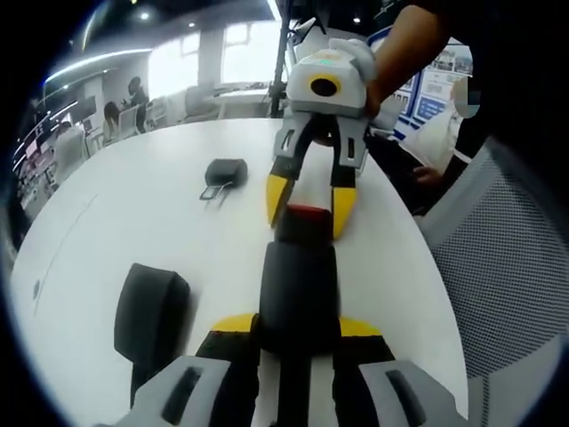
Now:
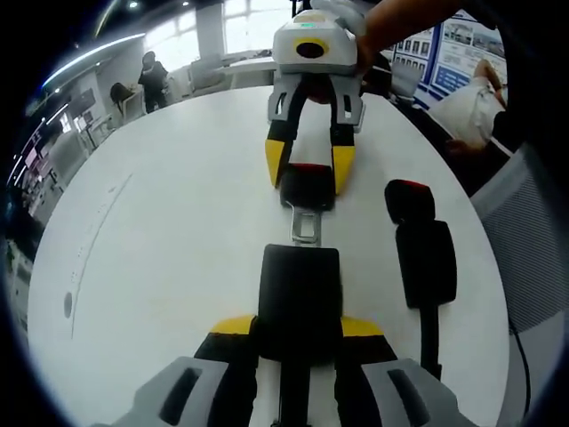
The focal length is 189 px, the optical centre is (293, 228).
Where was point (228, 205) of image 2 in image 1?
[145, 223]
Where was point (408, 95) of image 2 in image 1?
[388, 128]
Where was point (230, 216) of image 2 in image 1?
[143, 233]
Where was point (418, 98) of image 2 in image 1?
[398, 130]
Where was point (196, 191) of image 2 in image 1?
[131, 211]
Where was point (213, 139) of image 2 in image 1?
[162, 167]
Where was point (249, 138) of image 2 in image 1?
[187, 167]
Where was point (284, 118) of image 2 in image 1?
moved
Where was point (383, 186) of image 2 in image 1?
hidden
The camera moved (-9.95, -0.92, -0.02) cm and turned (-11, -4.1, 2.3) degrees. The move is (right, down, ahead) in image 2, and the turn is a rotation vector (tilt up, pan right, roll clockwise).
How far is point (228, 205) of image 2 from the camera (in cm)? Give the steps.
Same point in image 1: (145, 223)
Lens distortion: too large to triangulate
Depth ≈ 18.5 cm
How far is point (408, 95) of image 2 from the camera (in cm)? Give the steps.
Same point in image 1: (388, 128)
Lens distortion: too large to triangulate
Depth ≈ 106.3 cm
